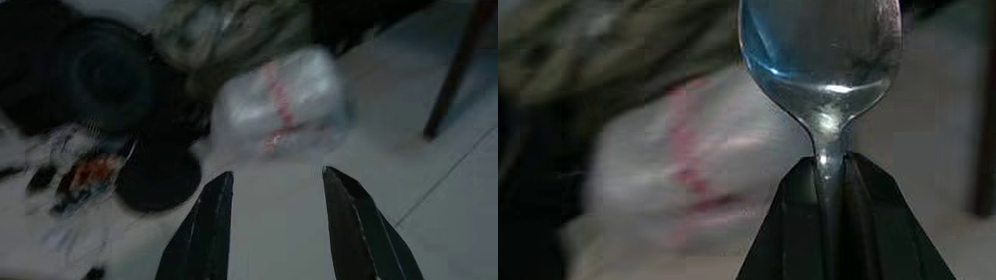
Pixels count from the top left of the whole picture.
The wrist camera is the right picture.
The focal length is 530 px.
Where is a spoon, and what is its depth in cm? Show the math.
Location: (820, 9)
Endpoints: (763, 90), (898, 61)
Apparent size = √((898 - 763)² + (90 - 61)²) = 138 px
Actual size ≈ 3.4 cm
Depth = focal length · actual size / apparent size = 530 · 3.4 / 138 = 13.1 cm
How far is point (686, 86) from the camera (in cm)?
107.7
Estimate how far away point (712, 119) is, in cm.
100.1
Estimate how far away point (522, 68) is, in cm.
103.5
